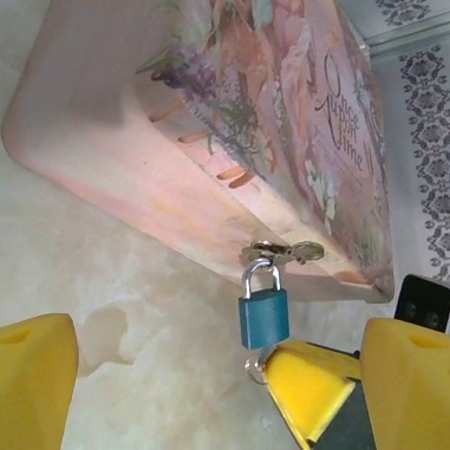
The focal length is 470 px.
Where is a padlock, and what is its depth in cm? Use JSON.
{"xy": [263, 308], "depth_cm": 22.1}
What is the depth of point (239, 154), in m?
0.159
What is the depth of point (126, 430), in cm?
20.4
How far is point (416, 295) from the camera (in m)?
0.271
